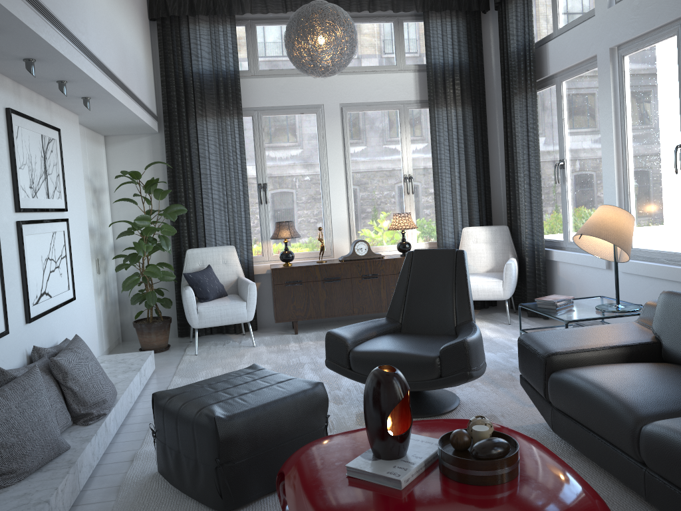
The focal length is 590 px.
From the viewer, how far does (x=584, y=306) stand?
3.59m

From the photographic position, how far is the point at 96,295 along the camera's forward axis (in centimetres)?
472

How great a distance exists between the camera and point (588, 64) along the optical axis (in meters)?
4.44

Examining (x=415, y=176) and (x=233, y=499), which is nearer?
(x=233, y=499)

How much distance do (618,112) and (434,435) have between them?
3.07 meters

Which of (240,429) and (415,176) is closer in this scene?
(240,429)

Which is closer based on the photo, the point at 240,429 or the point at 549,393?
the point at 240,429

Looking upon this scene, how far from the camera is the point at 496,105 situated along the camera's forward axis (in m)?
5.89

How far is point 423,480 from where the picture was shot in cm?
174

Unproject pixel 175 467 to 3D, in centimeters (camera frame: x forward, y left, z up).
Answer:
(241, 67, -96)

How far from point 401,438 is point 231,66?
4.35 metres

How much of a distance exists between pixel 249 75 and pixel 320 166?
1.07 m

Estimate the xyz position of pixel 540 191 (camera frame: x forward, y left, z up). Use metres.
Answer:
(5.05, -1.71, 0.34)

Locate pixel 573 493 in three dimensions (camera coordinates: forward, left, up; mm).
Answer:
(1650, -653, -732)

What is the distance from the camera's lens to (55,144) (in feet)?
11.8

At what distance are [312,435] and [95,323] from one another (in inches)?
95.3

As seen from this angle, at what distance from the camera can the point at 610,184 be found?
4226 millimetres

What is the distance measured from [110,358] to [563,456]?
3.07 metres

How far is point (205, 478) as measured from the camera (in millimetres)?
2247

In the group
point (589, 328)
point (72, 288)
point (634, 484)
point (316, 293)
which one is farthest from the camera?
point (316, 293)

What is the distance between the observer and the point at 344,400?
338 centimetres

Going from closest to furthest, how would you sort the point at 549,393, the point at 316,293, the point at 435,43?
the point at 549,393 < the point at 316,293 < the point at 435,43

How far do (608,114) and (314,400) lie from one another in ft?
10.00
